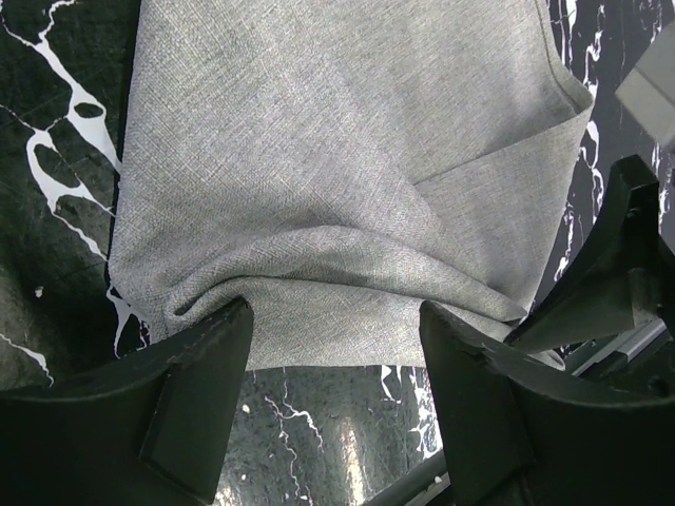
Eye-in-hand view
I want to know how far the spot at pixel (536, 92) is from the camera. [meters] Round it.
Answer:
I'd say 0.24m.
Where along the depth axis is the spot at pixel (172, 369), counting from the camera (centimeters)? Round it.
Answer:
8cm, roughly.
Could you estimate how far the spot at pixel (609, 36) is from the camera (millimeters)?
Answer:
Depth: 311mm.
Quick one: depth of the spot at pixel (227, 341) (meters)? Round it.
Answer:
0.12m, roughly.
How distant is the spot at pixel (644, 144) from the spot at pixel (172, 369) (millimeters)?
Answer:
I'd say 442mm.
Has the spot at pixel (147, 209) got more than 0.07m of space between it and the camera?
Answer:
yes
